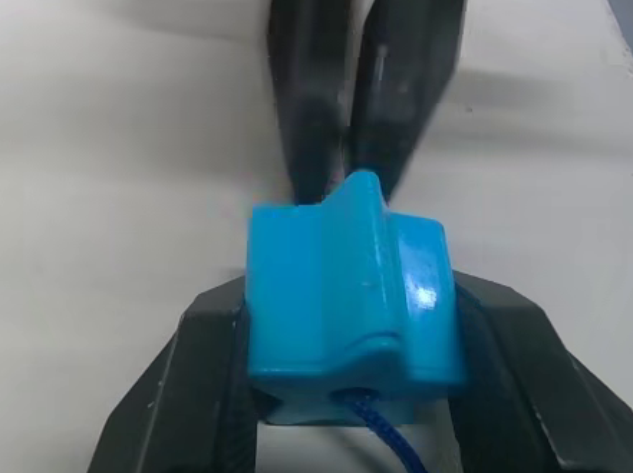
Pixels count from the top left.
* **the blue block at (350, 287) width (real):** 1.2 inches.
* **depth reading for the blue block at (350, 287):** 3.1 inches.
